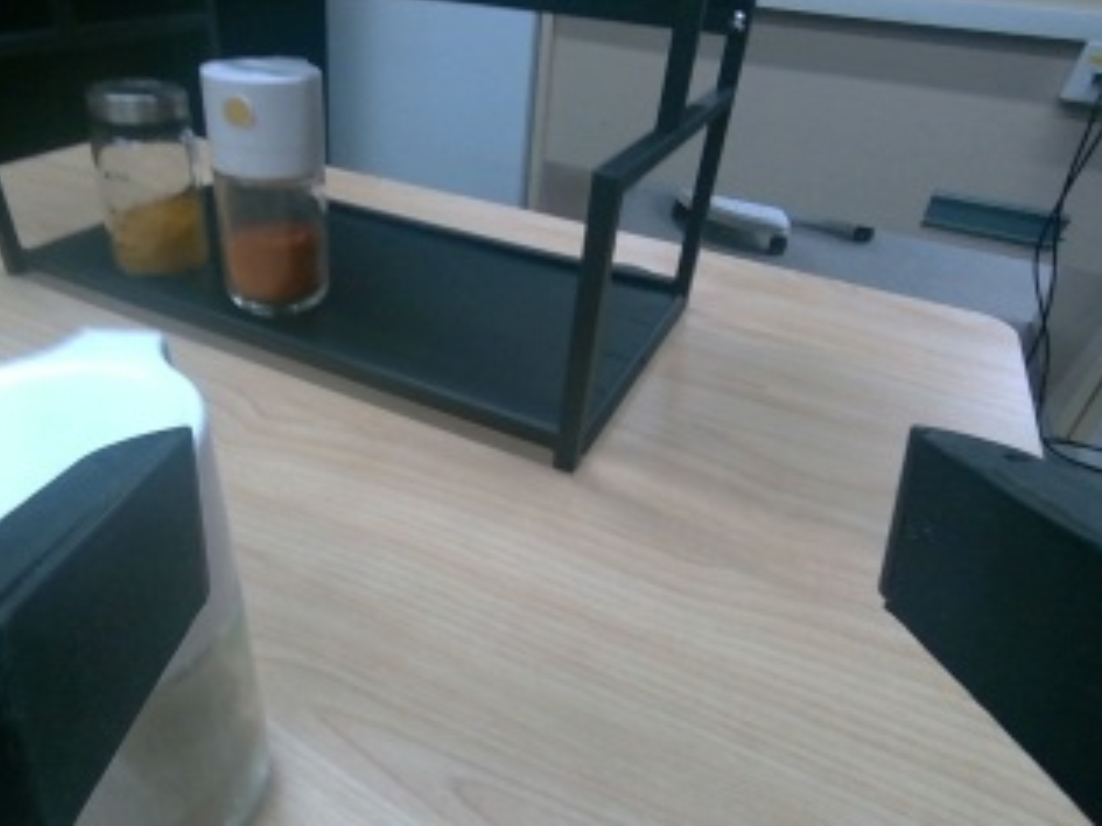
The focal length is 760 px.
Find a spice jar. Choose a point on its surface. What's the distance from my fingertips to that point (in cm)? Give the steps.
Where the fingertips would meet: at (539, 450), depth ≈ 11.2 cm
Spice jar: at (260, 92), depth ≈ 40.3 cm
Forward = object depth - fingertip depth = 40.3 - 11.2 = 29.1 cm
Right of the fingertips ≈ -12.5 cm
Down from the fingertips ≈ -17.3 cm
Total distance = √(forward² + right² + down²) = √(29.1² + (-12.5)² + (-17.3)²) = 36.1 cm
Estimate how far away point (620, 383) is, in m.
0.435
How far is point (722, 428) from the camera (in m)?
0.420
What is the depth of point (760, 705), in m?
0.276
